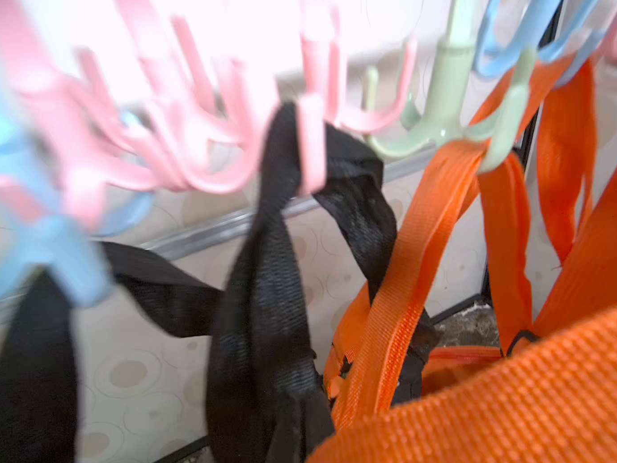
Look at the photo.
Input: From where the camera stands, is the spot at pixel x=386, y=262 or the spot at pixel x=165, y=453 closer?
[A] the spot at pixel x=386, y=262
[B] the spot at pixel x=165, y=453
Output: [A]
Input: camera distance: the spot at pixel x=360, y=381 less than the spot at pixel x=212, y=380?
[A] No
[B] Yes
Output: [A]
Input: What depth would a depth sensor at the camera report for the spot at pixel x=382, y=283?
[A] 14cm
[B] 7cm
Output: [A]
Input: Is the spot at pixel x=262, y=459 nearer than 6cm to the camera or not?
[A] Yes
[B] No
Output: [B]
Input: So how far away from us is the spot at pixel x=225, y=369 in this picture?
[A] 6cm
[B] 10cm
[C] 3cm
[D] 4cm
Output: [B]
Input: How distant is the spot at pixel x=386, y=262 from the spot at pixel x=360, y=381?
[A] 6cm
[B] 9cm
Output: [A]
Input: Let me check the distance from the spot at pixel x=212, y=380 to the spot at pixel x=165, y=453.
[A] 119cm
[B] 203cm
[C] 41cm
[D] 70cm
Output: [D]
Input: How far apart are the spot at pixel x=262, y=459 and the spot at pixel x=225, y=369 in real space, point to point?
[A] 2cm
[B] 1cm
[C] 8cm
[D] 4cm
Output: [D]
